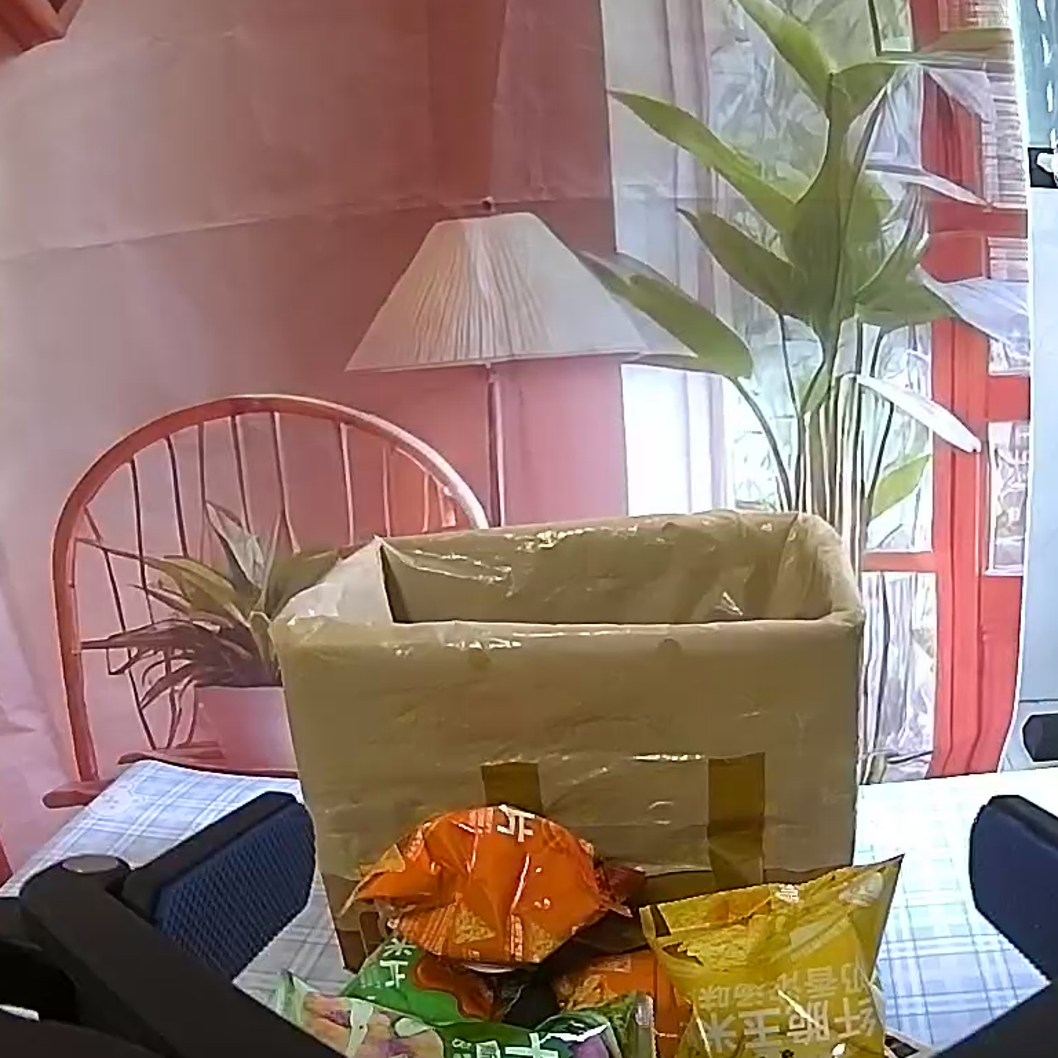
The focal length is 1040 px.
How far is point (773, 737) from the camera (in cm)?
49.2
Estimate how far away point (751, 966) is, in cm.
39.6
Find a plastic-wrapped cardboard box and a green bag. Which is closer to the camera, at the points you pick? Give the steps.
Plastic-wrapped cardboard box: pixel (577, 696), depth ≈ 48.8 cm
Green bag: pixel (481, 1033), depth ≈ 39.2 cm
Depths: 39.2 < 48.8
Closer to the camera: green bag
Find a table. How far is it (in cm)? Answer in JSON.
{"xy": [936, 958], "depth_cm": 54.5}
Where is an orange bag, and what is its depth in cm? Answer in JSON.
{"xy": [495, 875], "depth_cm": 42.3}
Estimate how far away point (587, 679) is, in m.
0.485
